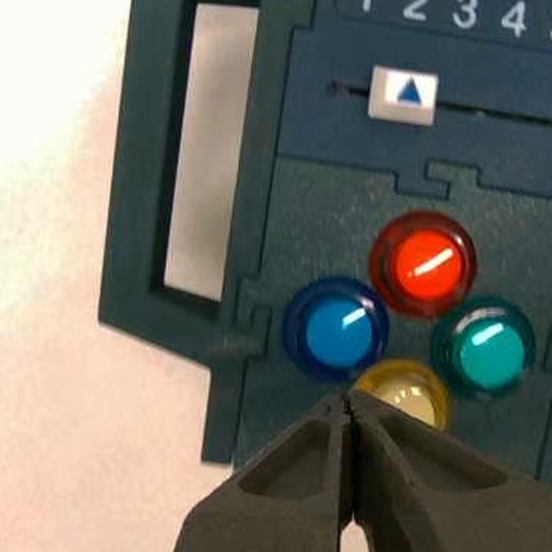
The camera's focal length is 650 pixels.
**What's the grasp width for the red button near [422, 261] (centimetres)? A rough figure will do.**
3 centimetres or so.

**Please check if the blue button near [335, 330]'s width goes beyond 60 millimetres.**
No.

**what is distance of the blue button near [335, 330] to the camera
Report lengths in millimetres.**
195 millimetres, roughly.

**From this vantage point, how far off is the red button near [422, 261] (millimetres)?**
Looks like 194 millimetres.

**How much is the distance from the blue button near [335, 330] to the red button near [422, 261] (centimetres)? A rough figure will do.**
About 3 centimetres, straight-line.

